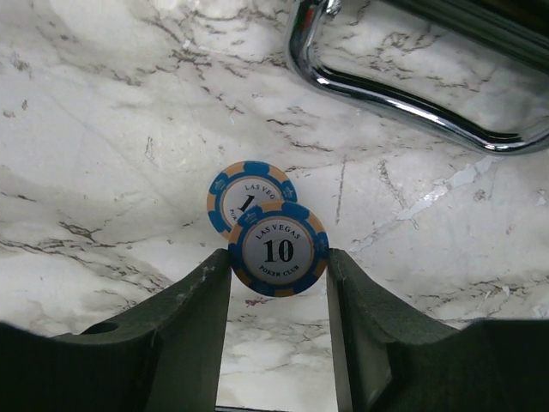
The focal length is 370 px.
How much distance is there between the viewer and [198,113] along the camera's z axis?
153 mm

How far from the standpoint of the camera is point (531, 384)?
0.03 metres

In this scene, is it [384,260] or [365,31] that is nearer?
[365,31]

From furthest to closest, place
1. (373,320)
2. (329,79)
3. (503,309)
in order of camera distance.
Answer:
(503,309), (329,79), (373,320)

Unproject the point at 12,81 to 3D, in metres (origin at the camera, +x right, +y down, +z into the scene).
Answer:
(-0.100, -0.048, 0.149)

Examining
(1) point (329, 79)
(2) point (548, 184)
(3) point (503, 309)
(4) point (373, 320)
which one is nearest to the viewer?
(4) point (373, 320)

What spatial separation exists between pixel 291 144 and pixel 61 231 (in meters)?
0.11

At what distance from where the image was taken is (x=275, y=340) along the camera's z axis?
0.639 feet

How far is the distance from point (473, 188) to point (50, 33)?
0.18m

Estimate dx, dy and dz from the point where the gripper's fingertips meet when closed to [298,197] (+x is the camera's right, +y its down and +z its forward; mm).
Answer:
(8, -24, 16)

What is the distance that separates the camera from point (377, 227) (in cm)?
17.1

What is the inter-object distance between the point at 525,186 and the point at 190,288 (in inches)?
6.06

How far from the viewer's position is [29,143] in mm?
158

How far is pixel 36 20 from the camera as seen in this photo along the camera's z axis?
0.14 metres

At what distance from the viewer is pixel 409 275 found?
18.0cm

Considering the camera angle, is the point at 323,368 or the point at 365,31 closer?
the point at 365,31

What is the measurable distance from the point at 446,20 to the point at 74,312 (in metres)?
0.20

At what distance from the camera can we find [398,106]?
14.0cm

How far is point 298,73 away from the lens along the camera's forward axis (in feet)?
0.45

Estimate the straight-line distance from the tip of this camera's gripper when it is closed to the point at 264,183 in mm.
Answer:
33

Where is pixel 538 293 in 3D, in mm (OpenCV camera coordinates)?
(138, 46, 183)

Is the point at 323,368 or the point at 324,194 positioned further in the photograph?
the point at 323,368

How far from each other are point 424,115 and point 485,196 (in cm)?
5.5

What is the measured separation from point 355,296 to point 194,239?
0.10 metres

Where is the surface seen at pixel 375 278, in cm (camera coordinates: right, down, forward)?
(5.0, 3.6, 18.1)

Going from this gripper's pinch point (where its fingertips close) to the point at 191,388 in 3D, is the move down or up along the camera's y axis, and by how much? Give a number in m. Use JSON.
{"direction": "down", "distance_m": 0.020}

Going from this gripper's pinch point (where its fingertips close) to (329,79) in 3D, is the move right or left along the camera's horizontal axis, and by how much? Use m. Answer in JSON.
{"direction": "right", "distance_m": 0.018}
